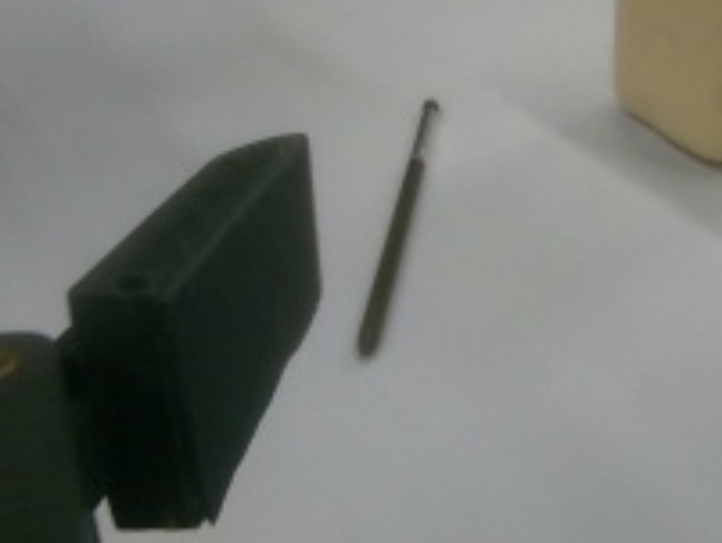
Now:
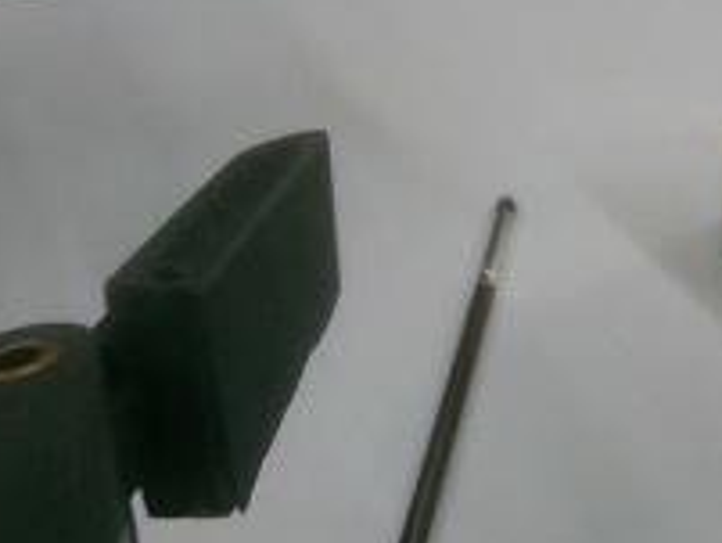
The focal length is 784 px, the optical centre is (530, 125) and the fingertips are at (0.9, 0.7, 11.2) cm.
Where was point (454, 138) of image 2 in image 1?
[384, 63]
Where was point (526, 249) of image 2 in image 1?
[449, 136]
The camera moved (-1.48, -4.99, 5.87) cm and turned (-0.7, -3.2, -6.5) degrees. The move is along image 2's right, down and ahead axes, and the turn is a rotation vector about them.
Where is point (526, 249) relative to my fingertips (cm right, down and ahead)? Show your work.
Match in image 1: (449, 136)
Lens distortion: small
With the camera's turn undone = (449, 136) rotated by (0.7, 3.2, 6.5) degrees = (493, 120)
Disparity in y = 120 - 249 = -129 px
Pixels from centre = 120 - 125 = -5 px
Depth = (focal length × move down - pixels from centre × move ahead) / disparity = (784 × (-4.99) - (-5) × 5.87) / (-129) = (-3912.16 - (-29.35)) / (-129) = -3882.81 / (-129) = 30.1 cm
Right of the camera = (x - centre x) × depth / focal length = (526 - 530) × 30.1 / 784 = -0.2 cm
Down from the camera = (y - centre y) × depth / focal length = (249 - 125) × 30.1 / 784 = 4.8 cm
Offset = (right, down, depth) - fingertips = (-0.2, 4.8, 30.1) - (0.9, 0.7, 11.2) = (-1.1, 4.1, 18.9) cm
Would closing now pinch that exact spot? no
